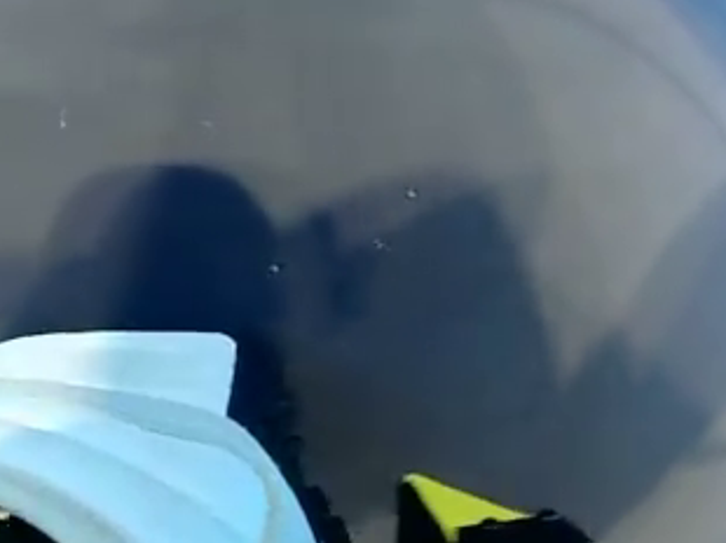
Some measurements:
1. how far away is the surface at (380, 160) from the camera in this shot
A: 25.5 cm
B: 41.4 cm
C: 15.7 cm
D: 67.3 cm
C
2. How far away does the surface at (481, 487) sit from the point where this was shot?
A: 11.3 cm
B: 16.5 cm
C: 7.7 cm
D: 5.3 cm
B
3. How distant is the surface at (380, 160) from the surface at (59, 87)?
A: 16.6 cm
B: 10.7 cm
B
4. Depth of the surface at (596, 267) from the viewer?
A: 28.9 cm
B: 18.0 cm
B
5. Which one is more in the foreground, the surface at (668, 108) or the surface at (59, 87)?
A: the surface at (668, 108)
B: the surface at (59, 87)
B
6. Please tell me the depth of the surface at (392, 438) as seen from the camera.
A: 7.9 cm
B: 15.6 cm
B
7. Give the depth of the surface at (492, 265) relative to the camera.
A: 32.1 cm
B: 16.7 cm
B
